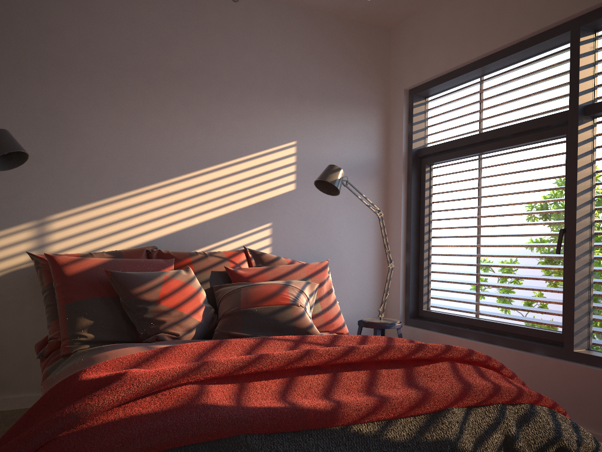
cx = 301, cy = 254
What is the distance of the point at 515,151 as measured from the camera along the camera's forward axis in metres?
3.46

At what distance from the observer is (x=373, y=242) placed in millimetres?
4390

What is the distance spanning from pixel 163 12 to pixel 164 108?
2.18 feet

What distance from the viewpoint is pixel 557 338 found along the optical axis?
10.2ft

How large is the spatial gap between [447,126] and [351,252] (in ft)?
4.08

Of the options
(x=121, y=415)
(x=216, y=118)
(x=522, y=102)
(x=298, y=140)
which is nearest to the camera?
(x=121, y=415)

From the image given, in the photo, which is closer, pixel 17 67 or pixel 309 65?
pixel 17 67

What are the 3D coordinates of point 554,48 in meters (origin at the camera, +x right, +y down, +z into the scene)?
(1.56, -1.27, 3.21)

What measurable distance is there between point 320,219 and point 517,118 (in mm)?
1593

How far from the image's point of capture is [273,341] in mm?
2209

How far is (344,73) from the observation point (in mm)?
4244

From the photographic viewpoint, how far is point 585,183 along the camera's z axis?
295 centimetres

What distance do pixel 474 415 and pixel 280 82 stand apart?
293 cm

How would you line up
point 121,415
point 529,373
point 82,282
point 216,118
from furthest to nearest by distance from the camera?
1. point 216,118
2. point 529,373
3. point 82,282
4. point 121,415

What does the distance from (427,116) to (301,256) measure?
156 centimetres

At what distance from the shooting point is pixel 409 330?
4.17 metres

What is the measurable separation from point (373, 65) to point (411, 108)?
1.64ft

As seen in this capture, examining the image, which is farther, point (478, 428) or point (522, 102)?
point (522, 102)

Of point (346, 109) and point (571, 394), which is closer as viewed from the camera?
point (571, 394)

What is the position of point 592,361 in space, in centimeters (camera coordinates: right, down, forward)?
(158, 58, 283)

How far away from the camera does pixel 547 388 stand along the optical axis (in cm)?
302

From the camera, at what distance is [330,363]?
6.33 feet

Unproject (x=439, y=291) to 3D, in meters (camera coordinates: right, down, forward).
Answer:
(1.09, 0.29, 4.12)
